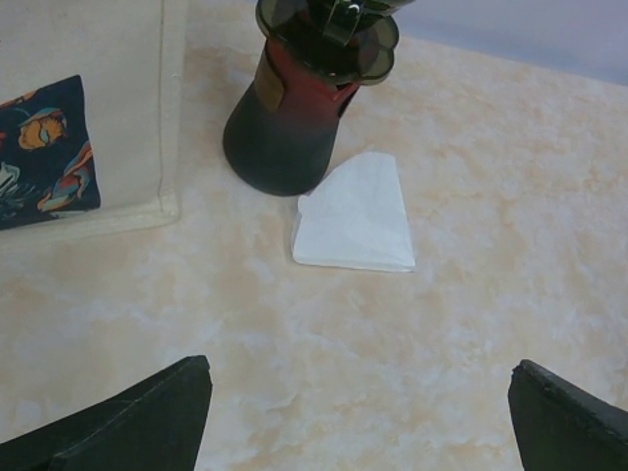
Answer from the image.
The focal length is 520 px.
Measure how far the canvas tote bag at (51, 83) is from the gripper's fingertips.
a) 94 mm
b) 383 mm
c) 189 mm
c)

